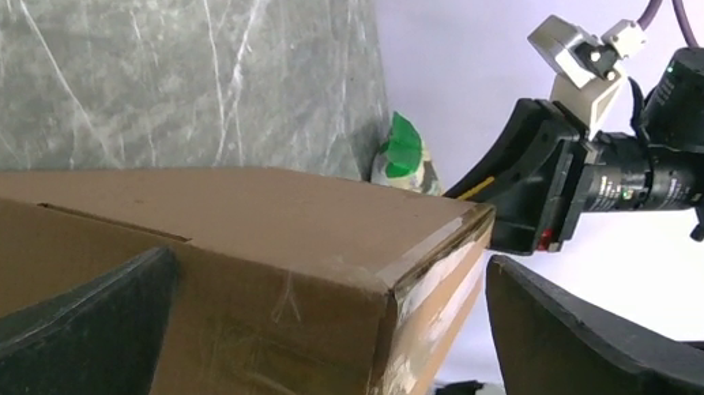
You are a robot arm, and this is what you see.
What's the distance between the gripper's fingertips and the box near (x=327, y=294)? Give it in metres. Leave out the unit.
0.020
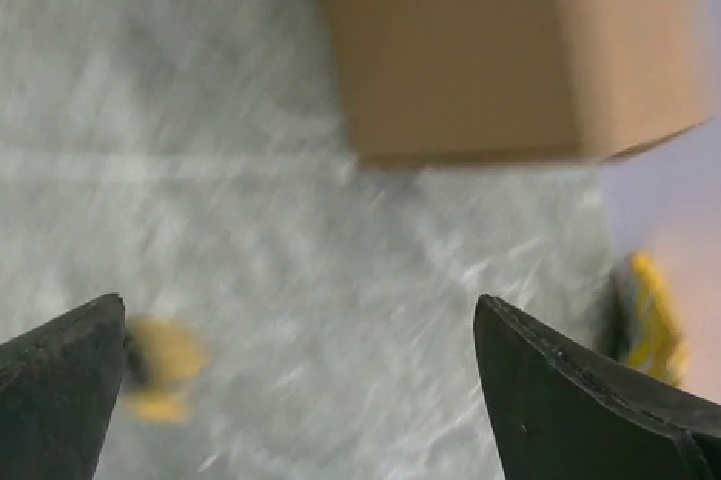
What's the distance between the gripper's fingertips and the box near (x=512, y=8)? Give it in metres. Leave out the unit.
0.161
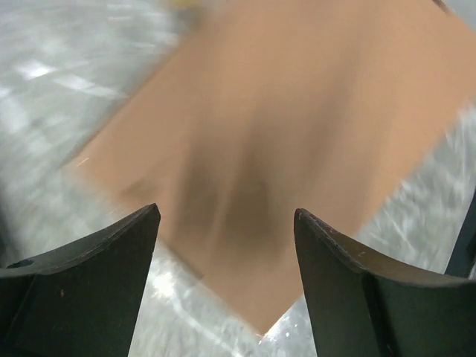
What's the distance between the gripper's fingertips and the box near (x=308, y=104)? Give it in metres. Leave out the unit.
0.104
